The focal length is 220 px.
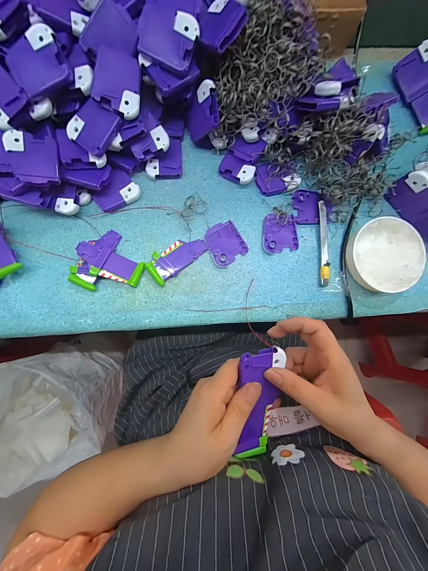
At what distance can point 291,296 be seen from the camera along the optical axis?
328 mm

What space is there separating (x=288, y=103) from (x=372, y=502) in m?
0.44

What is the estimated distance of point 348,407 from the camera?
20.4 cm

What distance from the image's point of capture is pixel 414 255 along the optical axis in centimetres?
31.5

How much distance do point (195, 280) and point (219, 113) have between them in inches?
8.73

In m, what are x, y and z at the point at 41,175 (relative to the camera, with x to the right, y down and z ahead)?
(-0.209, -0.133, 0.266)

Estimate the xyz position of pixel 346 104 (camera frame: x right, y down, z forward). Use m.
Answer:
(0.163, -0.221, 0.269)

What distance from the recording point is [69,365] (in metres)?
0.64

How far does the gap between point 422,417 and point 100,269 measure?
1.39 metres

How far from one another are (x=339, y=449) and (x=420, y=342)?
3.675 feet

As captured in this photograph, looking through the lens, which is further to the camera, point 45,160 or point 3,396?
point 3,396

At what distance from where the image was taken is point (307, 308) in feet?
1.07

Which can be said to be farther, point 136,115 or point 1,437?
point 1,437

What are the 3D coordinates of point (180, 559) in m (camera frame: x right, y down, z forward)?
(-0.024, 0.197, 0.158)

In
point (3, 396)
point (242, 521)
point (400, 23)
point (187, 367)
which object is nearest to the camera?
point (242, 521)

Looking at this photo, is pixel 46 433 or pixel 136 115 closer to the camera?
pixel 136 115

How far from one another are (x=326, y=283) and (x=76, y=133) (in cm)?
38.9

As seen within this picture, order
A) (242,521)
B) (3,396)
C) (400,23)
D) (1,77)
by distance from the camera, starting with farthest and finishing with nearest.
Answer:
(400,23) > (3,396) > (1,77) > (242,521)

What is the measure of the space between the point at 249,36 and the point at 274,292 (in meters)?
0.31

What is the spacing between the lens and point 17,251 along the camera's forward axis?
1.016 feet

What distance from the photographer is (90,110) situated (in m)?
0.27

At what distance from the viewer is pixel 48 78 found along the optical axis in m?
0.25

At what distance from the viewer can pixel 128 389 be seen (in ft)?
1.30
